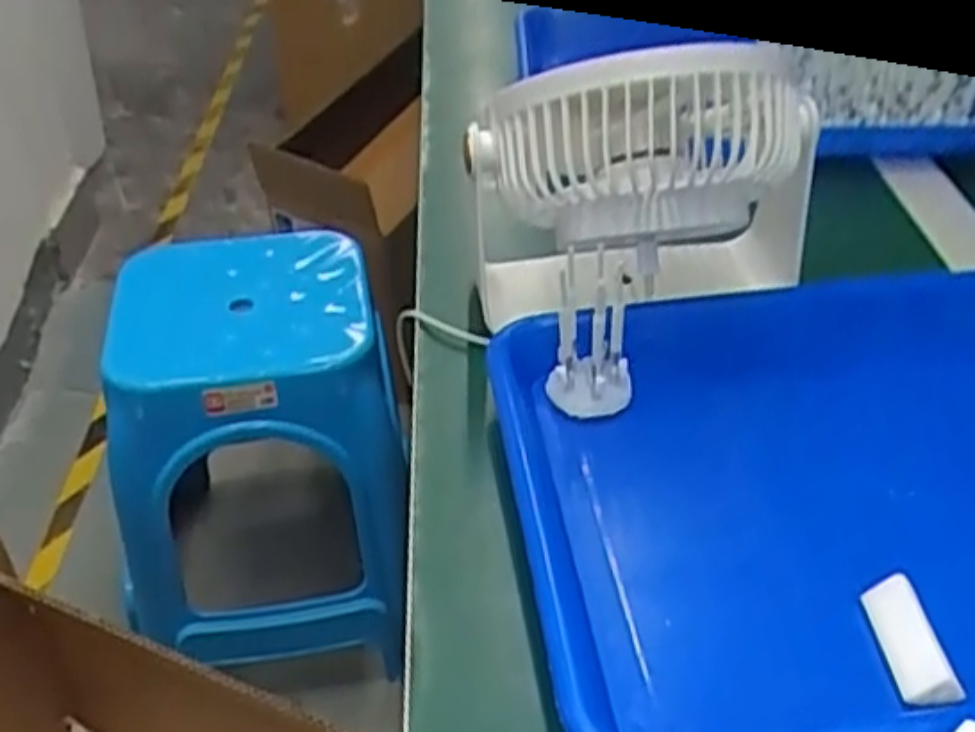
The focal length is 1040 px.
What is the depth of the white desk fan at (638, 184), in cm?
51.3
